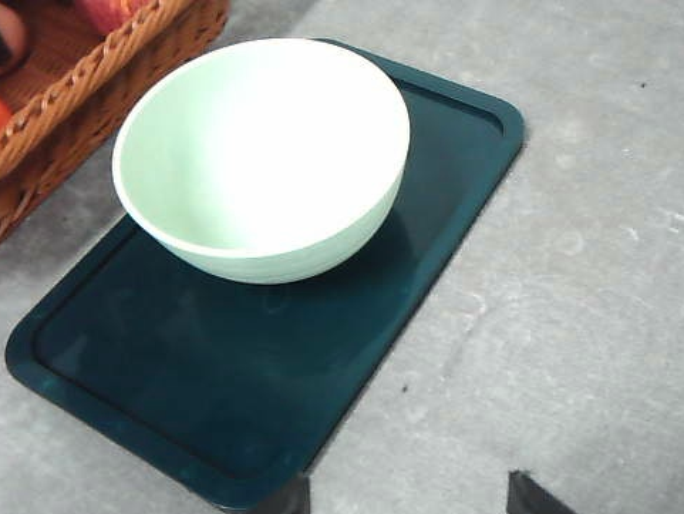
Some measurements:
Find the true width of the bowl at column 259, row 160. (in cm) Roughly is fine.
About 13 cm across.

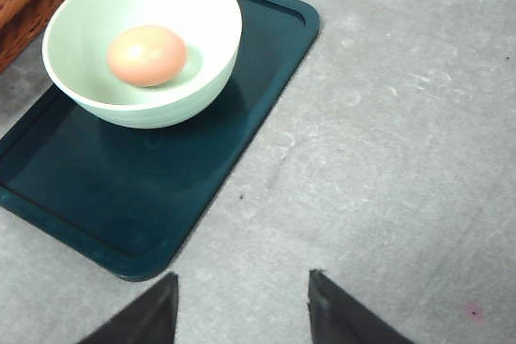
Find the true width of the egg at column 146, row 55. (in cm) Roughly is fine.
About 6 cm across.

